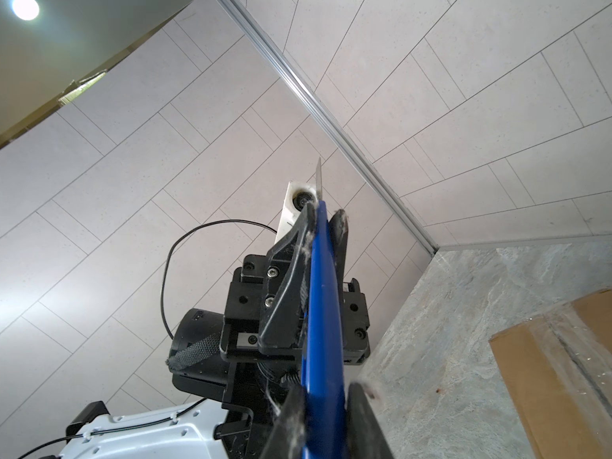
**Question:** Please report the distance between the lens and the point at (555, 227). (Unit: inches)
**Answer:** Around 20.8 in

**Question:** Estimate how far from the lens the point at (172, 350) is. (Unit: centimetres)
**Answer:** Around 23.5 cm

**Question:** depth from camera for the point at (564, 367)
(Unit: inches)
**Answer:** Around 8.9 in

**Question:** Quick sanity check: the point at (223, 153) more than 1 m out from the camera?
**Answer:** Nope

